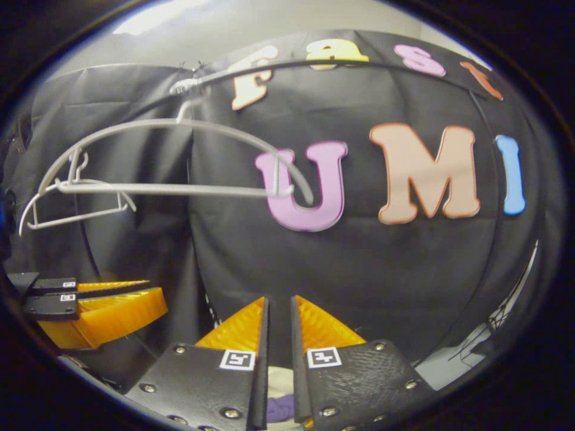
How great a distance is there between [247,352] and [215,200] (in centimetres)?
70.4

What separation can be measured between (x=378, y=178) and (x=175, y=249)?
0.766 meters

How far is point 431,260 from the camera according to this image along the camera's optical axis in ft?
1.472

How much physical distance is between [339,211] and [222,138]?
0.551 metres

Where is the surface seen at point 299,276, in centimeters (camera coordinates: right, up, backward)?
(4.1, -23.3, -61.9)

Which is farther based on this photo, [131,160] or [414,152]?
[131,160]

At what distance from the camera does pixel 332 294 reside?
1.908 ft

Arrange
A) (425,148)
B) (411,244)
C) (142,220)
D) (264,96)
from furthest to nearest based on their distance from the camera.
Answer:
(264,96) > (142,220) > (411,244) > (425,148)

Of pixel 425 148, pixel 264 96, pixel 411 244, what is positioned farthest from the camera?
pixel 264 96

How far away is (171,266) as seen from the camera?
62.5 centimetres

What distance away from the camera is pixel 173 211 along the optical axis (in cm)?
65.8

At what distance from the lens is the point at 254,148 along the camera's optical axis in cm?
63.4

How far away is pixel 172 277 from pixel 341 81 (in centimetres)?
102.5

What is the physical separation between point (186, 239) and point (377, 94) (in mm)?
933

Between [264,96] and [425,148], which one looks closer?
[425,148]

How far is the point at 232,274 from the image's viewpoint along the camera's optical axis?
0.687 m

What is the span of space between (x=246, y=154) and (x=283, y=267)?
476 millimetres

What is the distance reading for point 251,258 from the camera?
0.666 m

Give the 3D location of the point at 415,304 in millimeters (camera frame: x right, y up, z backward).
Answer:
(437, -332, -470)

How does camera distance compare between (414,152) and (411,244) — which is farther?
(411,244)

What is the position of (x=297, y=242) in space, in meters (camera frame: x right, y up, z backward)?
(0.033, -0.098, -0.616)

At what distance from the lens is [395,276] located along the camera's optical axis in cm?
50.0

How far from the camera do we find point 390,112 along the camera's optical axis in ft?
1.393
